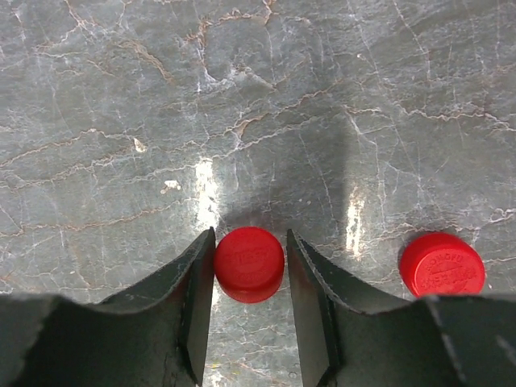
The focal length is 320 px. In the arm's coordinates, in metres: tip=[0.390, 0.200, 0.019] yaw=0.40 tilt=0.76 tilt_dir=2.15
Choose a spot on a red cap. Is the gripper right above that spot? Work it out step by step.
Red cap: at (250, 258)
Going straight down, the gripper lands at: (252, 238)
Error right in the image ≈ 0.001 m
Error up in the image ≈ -0.006 m
Image right, in the arm's axes = (cos(yaw), sin(yaw)) = (cos(0.40), sin(0.40)) = (0.921, 0.389)
Image up, in the arm's axes = (-sin(yaw), cos(yaw)) = (-0.389, 0.921)
Move = error right * image right + error up * image up = 0.001 * (0.921, 0.389) + (-0.006) * (-0.389, 0.921) = (0.003, -0.005) m
Target = tip + move = (0.390, 0.200) + (0.003, -0.005) = (0.393, 0.195) m
Length of the move = sqrt(0.003^2 + (-0.005)^2) = 0.006 m
Lined up (within 0.02 m)? 0.006 < 0.02, so yes
